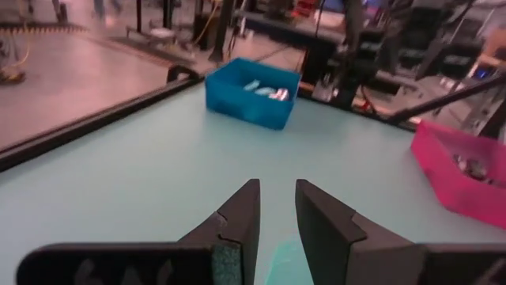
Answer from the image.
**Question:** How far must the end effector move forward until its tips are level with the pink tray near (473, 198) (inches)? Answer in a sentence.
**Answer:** Along where the gripper points, the separation between its tips and the pink tray near (473, 198) is 9.5 in.

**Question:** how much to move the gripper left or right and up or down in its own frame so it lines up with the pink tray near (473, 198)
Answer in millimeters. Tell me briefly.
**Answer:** Move 323 mm right and 154 mm down.

